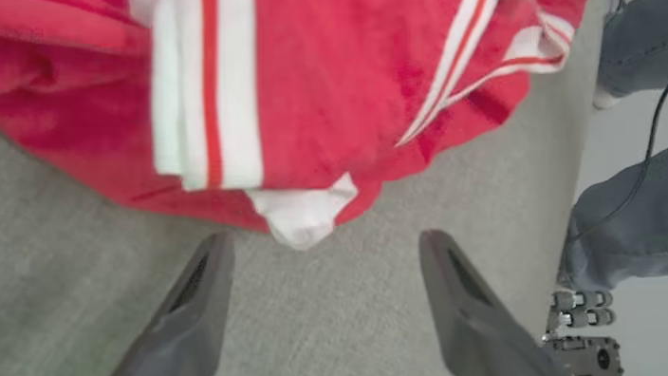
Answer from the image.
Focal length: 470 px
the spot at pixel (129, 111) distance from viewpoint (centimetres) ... 14.2
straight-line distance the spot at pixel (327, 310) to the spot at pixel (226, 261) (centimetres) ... 9.5
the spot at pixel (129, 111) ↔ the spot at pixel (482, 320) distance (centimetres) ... 11.7
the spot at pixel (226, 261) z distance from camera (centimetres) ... 9.6
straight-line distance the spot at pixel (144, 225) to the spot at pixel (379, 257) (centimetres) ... 9.5
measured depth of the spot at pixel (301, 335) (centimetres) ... 17.5
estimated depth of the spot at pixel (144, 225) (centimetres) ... 15.6
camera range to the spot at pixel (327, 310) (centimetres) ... 18.3
